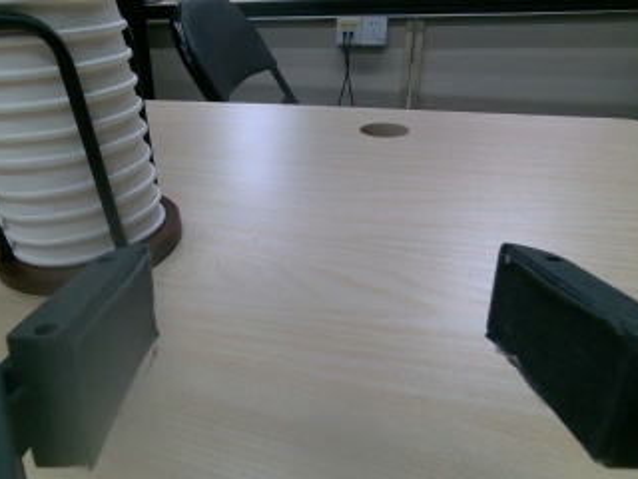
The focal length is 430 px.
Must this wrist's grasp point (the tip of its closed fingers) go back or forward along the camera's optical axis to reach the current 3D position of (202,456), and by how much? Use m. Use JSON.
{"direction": "forward", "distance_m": 0.028}

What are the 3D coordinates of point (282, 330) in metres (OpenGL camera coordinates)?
(-0.017, -0.040, -0.192)

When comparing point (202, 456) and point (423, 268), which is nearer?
point (202, 456)

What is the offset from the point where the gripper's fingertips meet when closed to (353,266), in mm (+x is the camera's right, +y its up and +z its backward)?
(19, -8, -122)

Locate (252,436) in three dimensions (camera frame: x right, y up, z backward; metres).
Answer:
(-0.023, -0.068, -0.147)

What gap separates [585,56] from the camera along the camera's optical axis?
55.51 inches

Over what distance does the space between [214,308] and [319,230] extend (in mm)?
90

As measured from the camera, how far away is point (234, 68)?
3.017 ft

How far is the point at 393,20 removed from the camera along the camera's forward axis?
1.474 metres

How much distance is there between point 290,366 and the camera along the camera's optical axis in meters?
0.175

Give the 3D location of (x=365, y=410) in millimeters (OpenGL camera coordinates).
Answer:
(17, -61, -157)

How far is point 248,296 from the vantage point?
213 mm

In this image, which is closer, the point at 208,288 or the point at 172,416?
the point at 172,416

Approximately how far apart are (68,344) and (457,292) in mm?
186

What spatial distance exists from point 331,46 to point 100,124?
1.505 m

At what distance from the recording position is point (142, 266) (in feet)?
0.302

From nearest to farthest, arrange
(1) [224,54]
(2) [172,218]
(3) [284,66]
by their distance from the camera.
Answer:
(2) [172,218], (1) [224,54], (3) [284,66]

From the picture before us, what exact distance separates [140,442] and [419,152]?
1.044 feet

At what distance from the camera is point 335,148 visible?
399 mm

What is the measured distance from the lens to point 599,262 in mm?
239

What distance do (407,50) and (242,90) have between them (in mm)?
641

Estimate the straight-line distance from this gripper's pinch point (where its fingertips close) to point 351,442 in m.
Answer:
0.071

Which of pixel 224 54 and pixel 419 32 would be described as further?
pixel 419 32

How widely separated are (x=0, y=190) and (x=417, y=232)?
0.223 meters

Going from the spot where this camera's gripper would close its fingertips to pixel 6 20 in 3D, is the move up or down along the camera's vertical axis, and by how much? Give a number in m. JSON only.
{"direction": "up", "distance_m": 0.089}

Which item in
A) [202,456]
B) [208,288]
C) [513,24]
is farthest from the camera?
[513,24]

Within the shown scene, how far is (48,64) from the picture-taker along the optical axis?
17.1 centimetres
